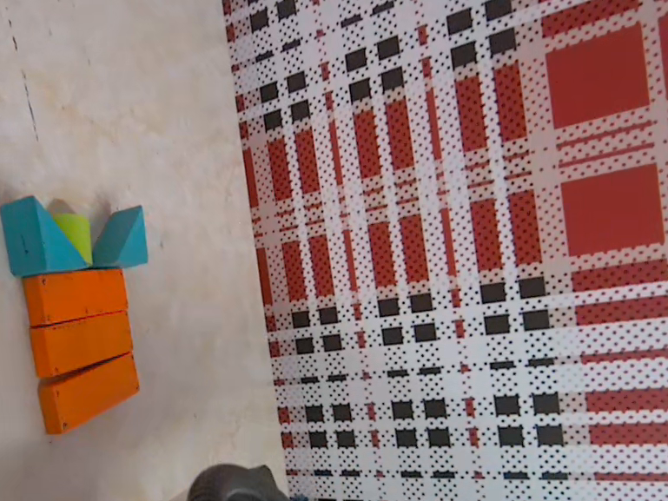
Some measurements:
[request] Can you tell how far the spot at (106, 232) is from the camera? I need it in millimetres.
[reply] 399
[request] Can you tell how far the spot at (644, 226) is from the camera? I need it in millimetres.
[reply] 642
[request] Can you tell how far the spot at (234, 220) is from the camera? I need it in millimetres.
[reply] 638
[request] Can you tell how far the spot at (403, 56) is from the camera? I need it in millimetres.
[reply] 694
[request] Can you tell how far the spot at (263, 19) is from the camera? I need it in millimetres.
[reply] 732
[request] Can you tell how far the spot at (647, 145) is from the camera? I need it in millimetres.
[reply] 643
